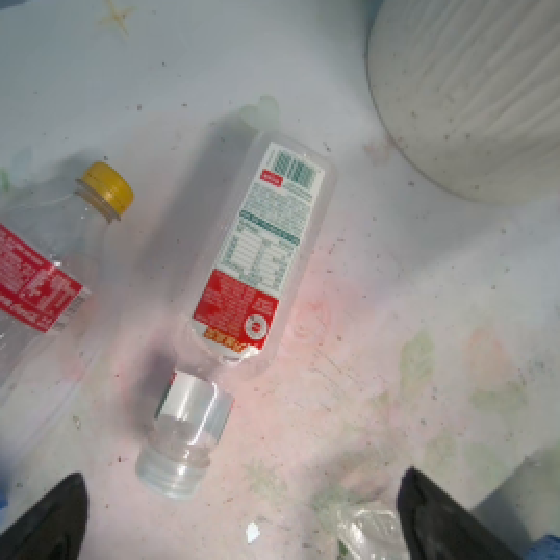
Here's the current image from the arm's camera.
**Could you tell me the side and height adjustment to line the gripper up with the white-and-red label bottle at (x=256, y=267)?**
Aligning the claw with the white-and-red label bottle at (x=256, y=267) in the gripper frame takes 0.007 metres right and 0.021 metres up.

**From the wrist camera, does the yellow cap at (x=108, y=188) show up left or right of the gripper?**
In this image, the yellow cap at (x=108, y=188) sits on the gripper's left.

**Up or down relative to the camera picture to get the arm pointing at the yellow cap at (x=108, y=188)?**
For pointing at the yellow cap at (x=108, y=188), the required shift in the wrist image is up.

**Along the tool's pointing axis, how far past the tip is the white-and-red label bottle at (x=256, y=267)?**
The remaining forward travel before the fingers are even with the white-and-red label bottle at (x=256, y=267) is 0.101 metres.

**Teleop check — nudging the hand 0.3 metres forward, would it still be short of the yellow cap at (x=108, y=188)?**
no

